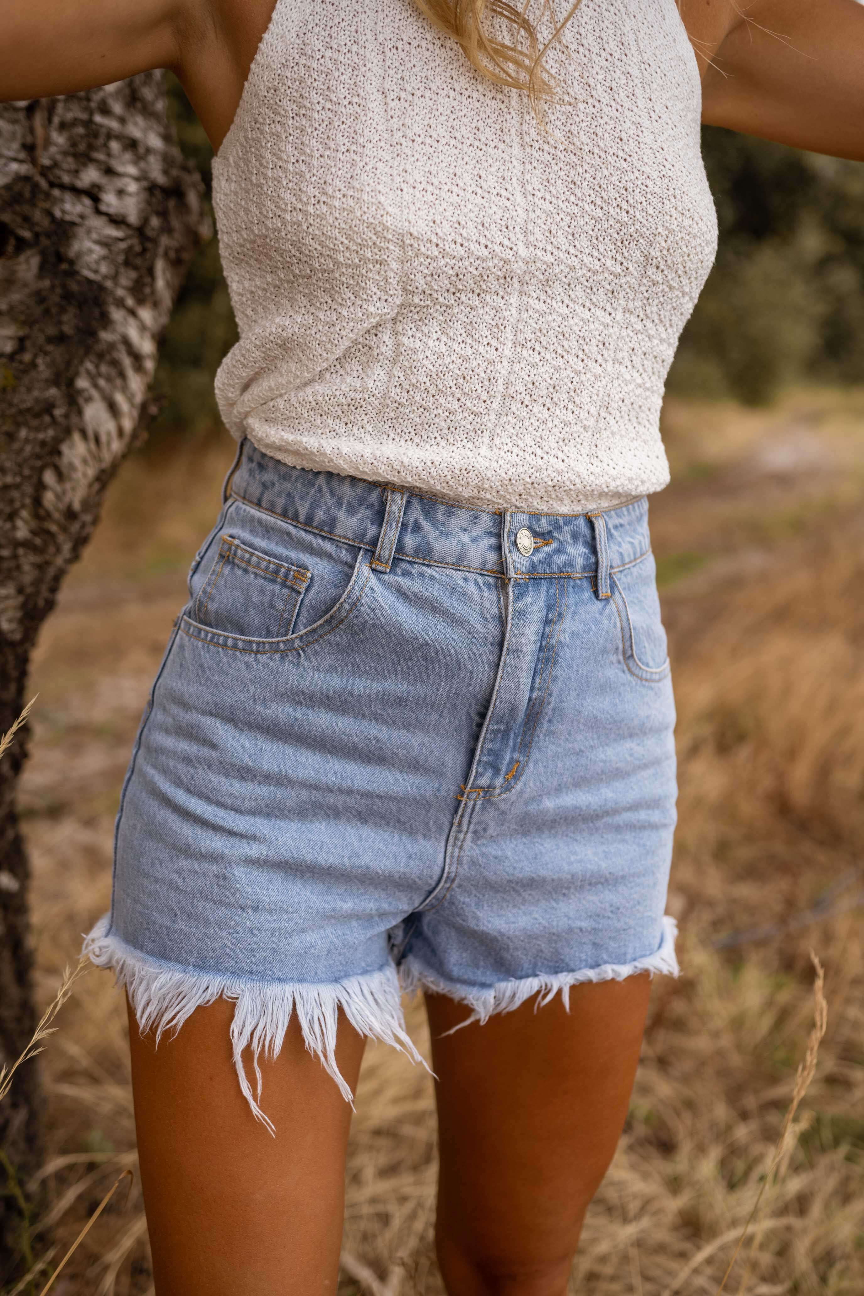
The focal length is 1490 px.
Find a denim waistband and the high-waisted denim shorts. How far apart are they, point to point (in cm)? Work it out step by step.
Denim waistband: pixel (442, 524), depth: about 92.2 cm
High-waisted denim shorts: pixel (398, 762), depth: about 92.6 cm
Offset across the image: about 15.1 cm
Depth offset = 92.6 - 92.2 = 0.4 cm
Straight-line distance = sqrt(offset across the image^2 + depth offset^2) = sqrt(15.1^2 + 0.4^2) = 15.1 cm
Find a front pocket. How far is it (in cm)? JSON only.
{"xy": [640, 621], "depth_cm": 98.5}
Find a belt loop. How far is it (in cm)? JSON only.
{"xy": [601, 555], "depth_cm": 95.4}
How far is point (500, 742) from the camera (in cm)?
93.5
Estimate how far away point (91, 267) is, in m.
1.229
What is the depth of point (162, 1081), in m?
0.925
